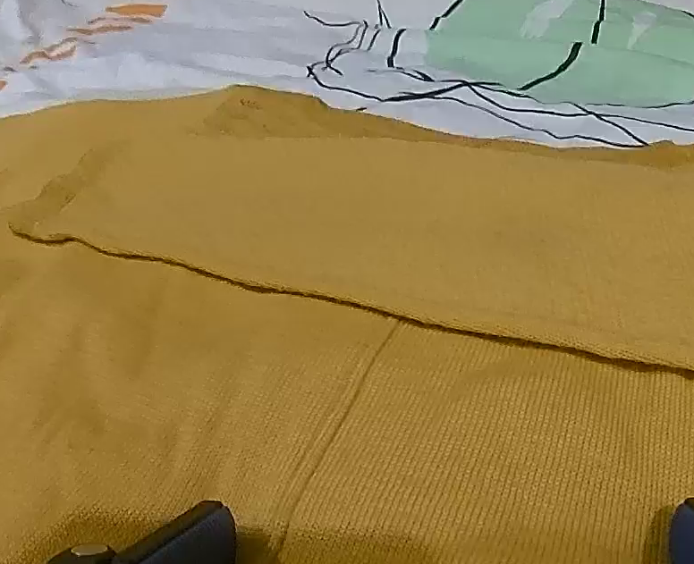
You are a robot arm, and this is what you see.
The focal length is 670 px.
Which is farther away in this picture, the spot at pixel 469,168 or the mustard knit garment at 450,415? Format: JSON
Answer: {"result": "spot at pixel 469,168"}
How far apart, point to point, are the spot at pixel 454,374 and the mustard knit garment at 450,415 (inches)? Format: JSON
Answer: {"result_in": 0.6}
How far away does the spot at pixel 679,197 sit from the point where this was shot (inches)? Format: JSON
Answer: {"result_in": 8.6}
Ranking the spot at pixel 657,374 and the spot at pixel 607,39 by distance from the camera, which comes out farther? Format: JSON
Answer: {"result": "spot at pixel 607,39"}
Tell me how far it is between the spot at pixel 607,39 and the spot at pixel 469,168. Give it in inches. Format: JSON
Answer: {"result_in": 9.6}
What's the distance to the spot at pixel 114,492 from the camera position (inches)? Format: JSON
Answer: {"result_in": 5.6}
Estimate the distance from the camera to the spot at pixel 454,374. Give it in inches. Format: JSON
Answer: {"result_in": 6.5}
